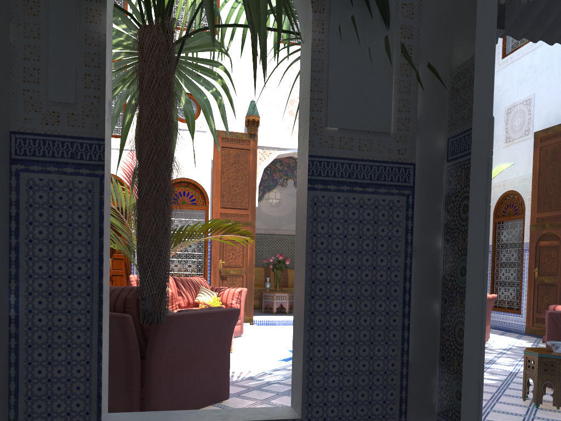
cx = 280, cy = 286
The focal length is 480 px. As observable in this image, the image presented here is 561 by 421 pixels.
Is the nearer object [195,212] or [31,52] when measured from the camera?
[31,52]

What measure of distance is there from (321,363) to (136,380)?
0.94 metres

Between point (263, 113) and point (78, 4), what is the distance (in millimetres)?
4991

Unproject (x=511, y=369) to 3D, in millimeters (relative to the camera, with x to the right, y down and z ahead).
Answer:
(1881, 677, 3900)

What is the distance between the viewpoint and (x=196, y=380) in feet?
8.25

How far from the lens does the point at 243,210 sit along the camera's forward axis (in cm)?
628

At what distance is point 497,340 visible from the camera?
5.64m

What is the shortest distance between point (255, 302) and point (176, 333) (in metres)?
5.76

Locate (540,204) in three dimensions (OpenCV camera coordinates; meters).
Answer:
(3.14, -0.98, 5.79)

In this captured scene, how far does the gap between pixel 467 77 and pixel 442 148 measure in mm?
264

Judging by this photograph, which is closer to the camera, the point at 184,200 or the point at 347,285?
the point at 347,285

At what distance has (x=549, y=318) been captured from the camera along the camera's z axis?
124 inches

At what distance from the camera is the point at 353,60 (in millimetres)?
1782

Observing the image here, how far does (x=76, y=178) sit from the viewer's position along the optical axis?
160 cm

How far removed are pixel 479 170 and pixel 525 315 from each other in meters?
5.23

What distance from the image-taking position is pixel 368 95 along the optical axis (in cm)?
180

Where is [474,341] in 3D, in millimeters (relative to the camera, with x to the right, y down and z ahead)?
(658, 188, 1626)

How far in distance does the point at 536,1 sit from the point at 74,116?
8.10 ft

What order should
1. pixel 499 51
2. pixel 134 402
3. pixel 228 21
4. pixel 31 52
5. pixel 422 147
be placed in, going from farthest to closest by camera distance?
1. pixel 499 51
2. pixel 228 21
3. pixel 134 402
4. pixel 422 147
5. pixel 31 52

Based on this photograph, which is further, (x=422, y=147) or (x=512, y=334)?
(x=512, y=334)

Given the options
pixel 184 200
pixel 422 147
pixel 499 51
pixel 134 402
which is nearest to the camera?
pixel 422 147

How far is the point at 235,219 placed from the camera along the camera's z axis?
624 centimetres

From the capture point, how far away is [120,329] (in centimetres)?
221
